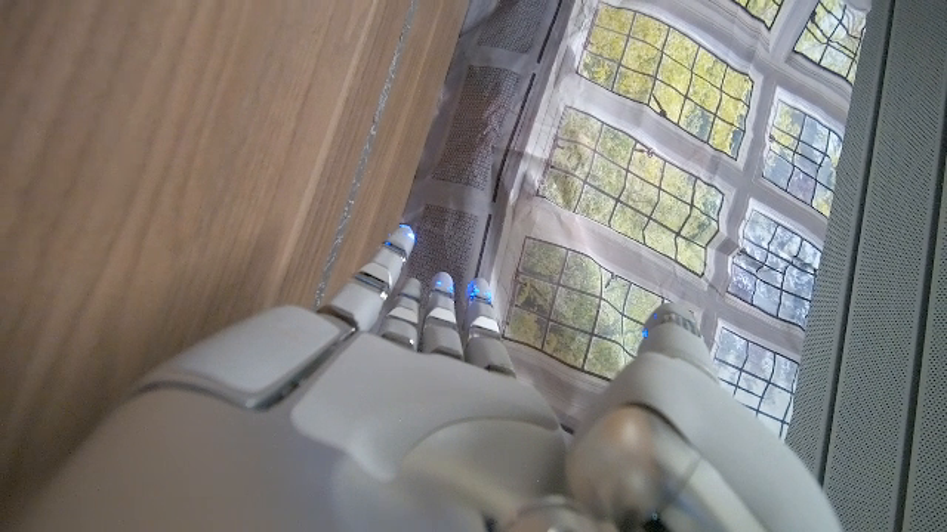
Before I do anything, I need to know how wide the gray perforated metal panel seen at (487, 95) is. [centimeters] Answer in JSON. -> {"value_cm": 9.0}
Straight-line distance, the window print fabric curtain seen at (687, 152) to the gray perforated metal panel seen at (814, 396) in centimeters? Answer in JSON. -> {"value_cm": 118.0}
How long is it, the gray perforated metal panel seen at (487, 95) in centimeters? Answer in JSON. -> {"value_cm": 20.5}
